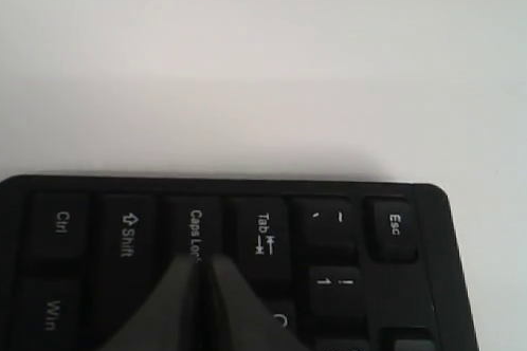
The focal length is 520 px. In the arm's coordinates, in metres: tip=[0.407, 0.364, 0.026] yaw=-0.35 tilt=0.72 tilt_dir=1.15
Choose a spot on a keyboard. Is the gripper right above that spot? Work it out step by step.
Keyboard: pixel (351, 263)
Spot straight below the gripper: (189, 332)
Offset right in the picture ~ 0.045 m
Offset up in the picture ~ 0.017 m
Picture right, in the arm's axes = (cos(yaw), sin(yaw)) = (cos(-0.35), sin(-0.35)) = (0.939, -0.343)
Picture up, in the arm's axes = (-sin(yaw), cos(yaw)) = (0.343, 0.939)
Move = offset right * picture right + offset up * picture up = 0.045 * (0.939, -0.343) + 0.017 * (0.343, 0.939) = (0.048, 0.001) m
Target = tip + move = (0.407, 0.364) + (0.048, 0.001) = (0.455, 0.365) m
Length of the move = sqrt(0.048**2 + 0.001**2) = 0.048 m
Lined up (within 0.02 m)? 0.048 >= 0.02, so no
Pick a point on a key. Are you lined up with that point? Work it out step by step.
Key: pixel (262, 235)
Spot straight below the gripper: (189, 332)
Offset right in the picture ~ 0.020 m
Offset up in the picture ~ 0.025 m
Picture right, in the arm's axes = (cos(yaw), sin(yaw)) = (cos(-0.35), sin(-0.35)) = (0.939, -0.343)
Picture up, in the arm's axes = (-sin(yaw), cos(yaw)) = (0.343, 0.939)
Move = offset right * picture right + offset up * picture up = 0.020 * (0.939, -0.343) + 0.025 * (0.343, 0.939) = (0.027, 0.017) m
Target = tip + move = (0.407, 0.364) + (0.027, 0.017) = (0.434, 0.381) m
Length of the move = sqrt(0.027**2 + 0.017**2) = 0.032 m
Lined up (within 0.02 m)? 0.032 >= 0.02, so no
